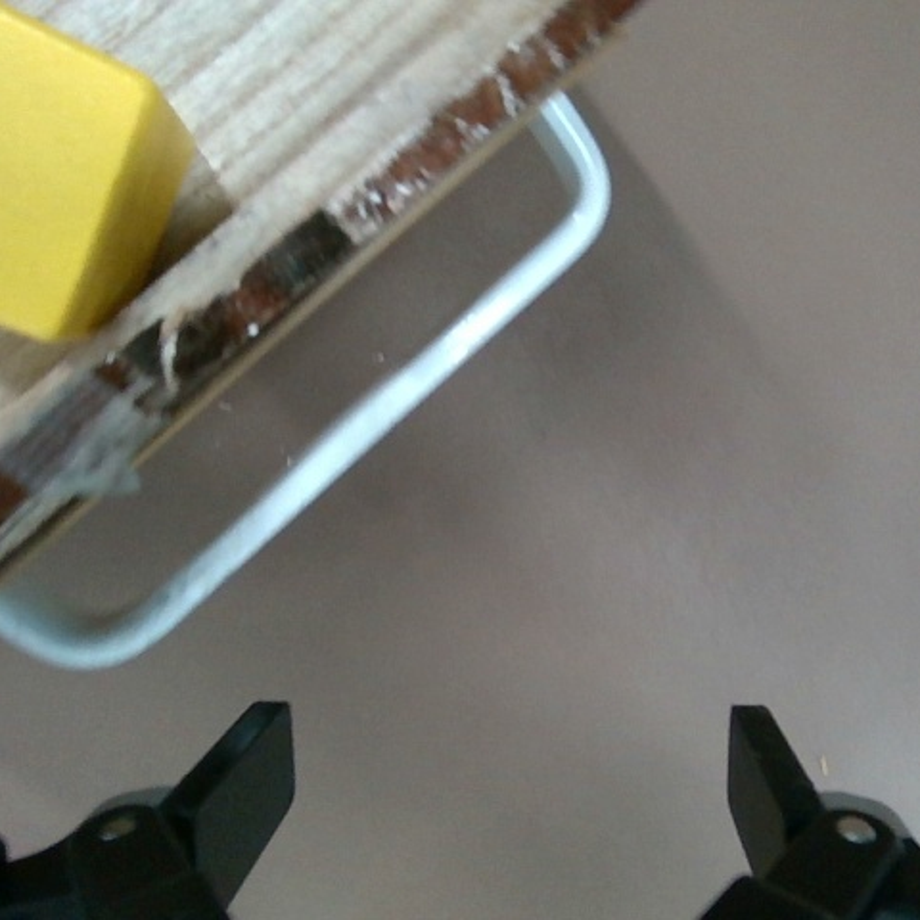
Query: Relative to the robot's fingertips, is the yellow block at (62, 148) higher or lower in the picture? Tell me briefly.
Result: In the picture, the yellow block at (62, 148) appears higher than the robot's fingertips.
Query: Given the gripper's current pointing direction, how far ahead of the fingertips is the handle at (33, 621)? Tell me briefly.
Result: Looking down the gripper's axis, the fingertips are behind the handle at (33, 621) by 1.2 cm.
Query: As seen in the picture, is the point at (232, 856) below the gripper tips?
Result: Yes.
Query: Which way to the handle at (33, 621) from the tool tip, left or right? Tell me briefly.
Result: To reach the handle at (33, 621), the hand has to go left.
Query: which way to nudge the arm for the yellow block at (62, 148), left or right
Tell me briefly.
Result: Horizontally, the yellow block at (62, 148) is offset from the gripper to the left.
